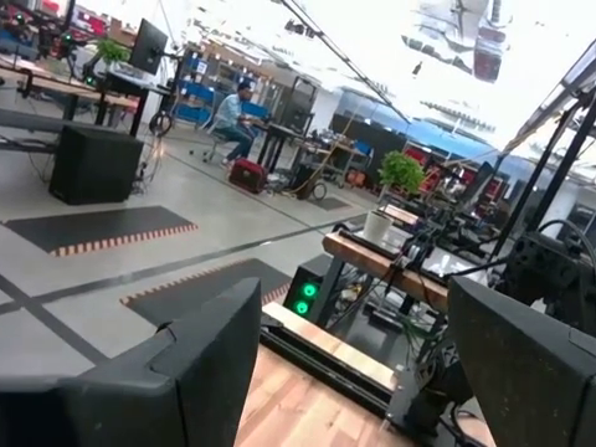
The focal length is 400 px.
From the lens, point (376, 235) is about 2.06 metres away.
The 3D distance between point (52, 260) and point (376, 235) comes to 1.97 metres.
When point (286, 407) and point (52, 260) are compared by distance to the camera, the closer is point (286, 407).
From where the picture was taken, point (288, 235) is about 4.67 metres away.
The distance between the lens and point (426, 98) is 4.94 metres.
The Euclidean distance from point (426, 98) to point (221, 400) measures 5.37 metres.
